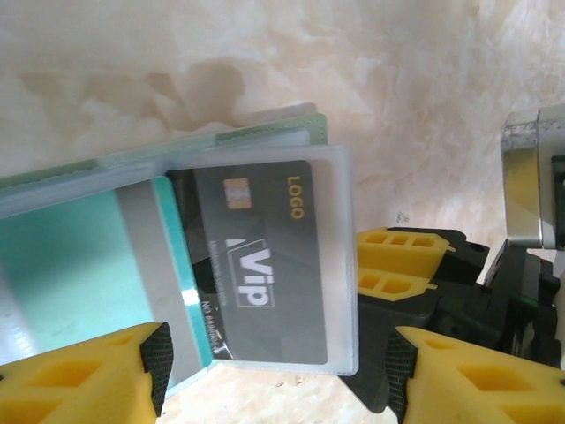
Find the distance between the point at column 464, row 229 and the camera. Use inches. 12.0 inches
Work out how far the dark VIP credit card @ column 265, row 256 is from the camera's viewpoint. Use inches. 5.0 inches
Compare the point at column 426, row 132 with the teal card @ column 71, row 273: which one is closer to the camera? the teal card @ column 71, row 273
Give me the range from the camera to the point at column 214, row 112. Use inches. 5.5 inches
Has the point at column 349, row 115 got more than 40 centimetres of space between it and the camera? no
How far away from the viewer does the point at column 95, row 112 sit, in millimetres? 113 millimetres
